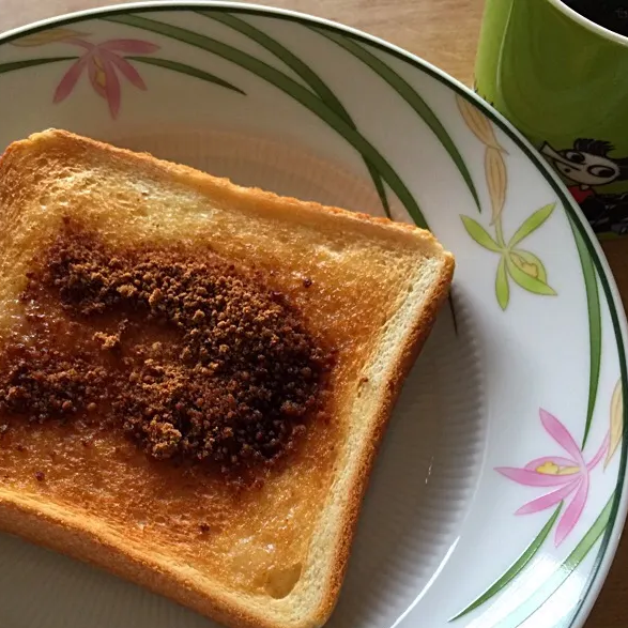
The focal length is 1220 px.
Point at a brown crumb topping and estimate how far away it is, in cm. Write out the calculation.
Position in the image: (162, 354)
Edges: (27, 322), (322, 389)
Size in the image = √((322 - 27)² + (389 - 322)²) = 303 px
Physical size ≈ 7.5 cm
Distance = focal length · physical size / size in the image = 1220 · 7.5 / 303 = 30.2 cm
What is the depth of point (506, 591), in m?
0.281
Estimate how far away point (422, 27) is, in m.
0.357
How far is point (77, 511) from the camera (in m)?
0.296
